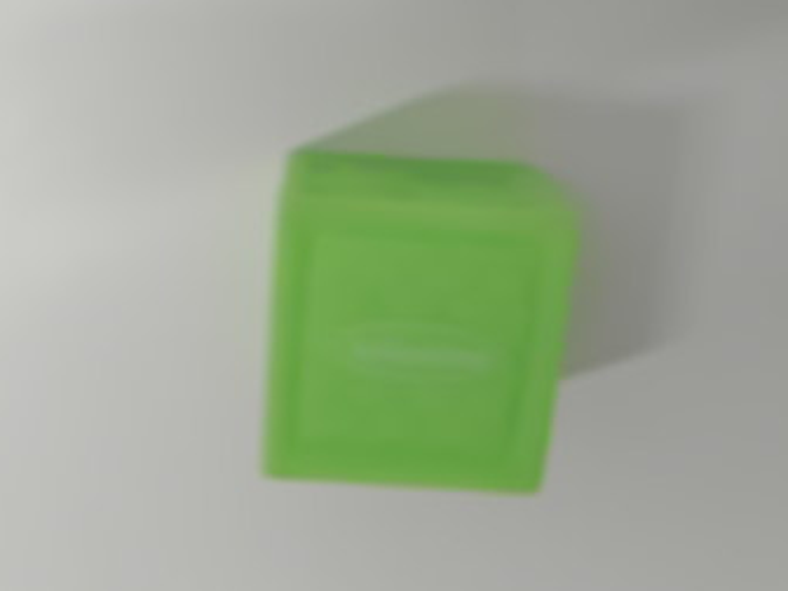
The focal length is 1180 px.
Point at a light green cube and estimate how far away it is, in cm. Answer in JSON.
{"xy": [420, 289], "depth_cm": 20.9}
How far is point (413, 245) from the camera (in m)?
0.207
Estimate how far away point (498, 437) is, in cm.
21.7
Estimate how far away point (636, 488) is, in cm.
27.8
